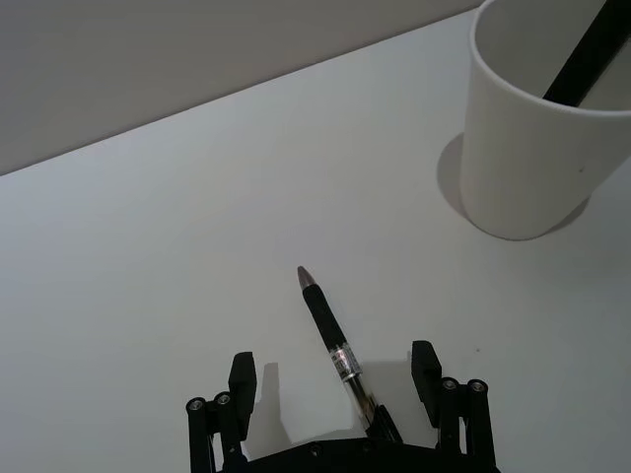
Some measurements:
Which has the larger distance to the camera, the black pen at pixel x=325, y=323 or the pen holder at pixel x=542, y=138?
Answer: Looks like the black pen.
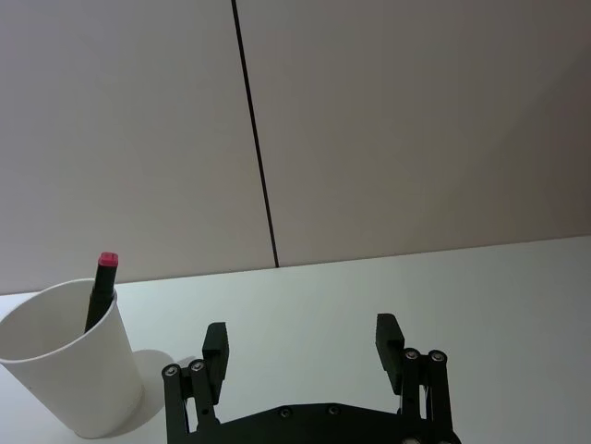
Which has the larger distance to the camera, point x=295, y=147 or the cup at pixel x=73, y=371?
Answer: Looks like point x=295, y=147.
